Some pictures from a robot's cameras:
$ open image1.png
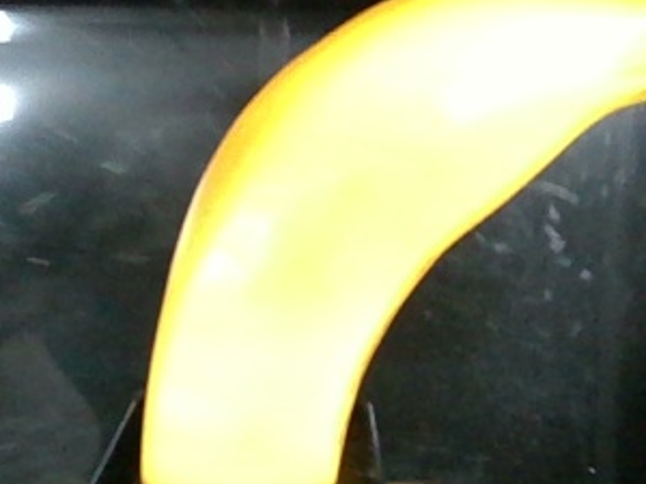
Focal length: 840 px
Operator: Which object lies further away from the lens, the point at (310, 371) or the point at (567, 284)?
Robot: The point at (567, 284).
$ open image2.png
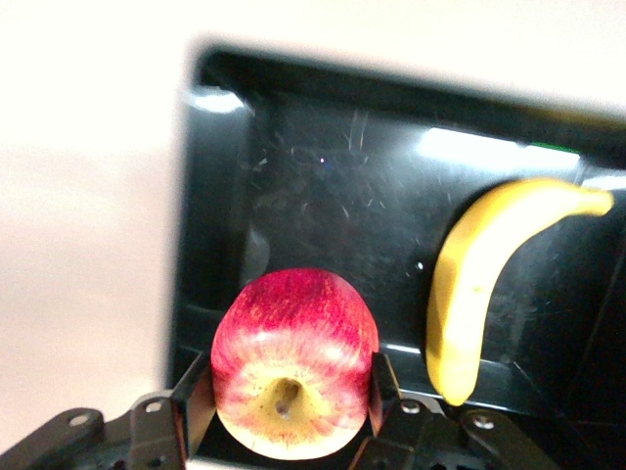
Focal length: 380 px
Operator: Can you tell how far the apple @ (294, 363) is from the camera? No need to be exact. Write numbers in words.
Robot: One hundred twenty-nine millimetres.
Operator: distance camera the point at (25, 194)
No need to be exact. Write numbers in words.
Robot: Two hundred ninety-eight millimetres.
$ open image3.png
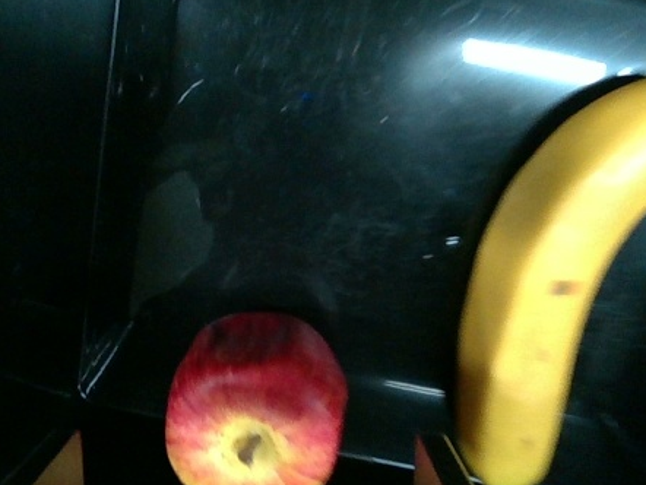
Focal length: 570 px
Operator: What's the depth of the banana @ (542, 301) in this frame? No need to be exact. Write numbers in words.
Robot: Two hundred four millimetres.
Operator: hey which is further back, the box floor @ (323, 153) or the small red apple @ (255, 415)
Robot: The box floor.
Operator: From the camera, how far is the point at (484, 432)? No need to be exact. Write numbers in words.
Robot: Two hundred twenty-six millimetres.
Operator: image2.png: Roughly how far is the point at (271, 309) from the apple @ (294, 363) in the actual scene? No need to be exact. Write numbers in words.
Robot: Twenty-one millimetres.
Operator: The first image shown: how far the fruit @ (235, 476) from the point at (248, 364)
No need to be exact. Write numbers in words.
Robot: Seventeen millimetres.
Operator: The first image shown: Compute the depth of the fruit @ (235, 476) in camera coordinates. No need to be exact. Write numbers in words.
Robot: One hundred twenty-seven millimetres.
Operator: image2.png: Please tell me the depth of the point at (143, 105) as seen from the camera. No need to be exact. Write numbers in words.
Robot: Two hundred seventy-six millimetres.
